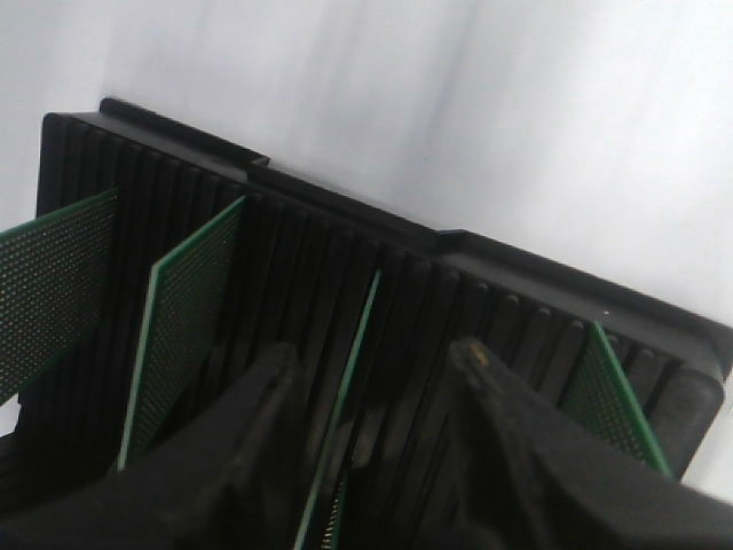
**How far away does the surface at (386, 96) sit from the point where this was shot (inches)?**
8.4 in

**How far off is the surface at (204, 482) from whoever took this picture (inches)?**
2.6 in

**Of the two, the surface at (24, 279) and the surface at (104, 417), which is closest to the camera?**
the surface at (24, 279)

**Estimate, in the real 3D scene, the distance from the surface at (204, 482) to the surface at (652, 499). (Unit: inches)**
2.0 in

